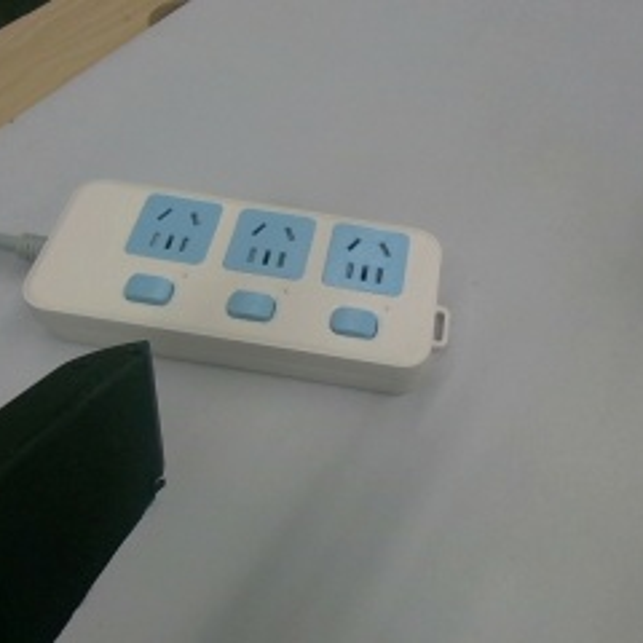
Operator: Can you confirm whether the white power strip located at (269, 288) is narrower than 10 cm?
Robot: Yes
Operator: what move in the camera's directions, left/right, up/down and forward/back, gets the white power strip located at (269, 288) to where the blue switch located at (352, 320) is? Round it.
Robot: Right: 3 cm / down: 1 cm / back: 1 cm
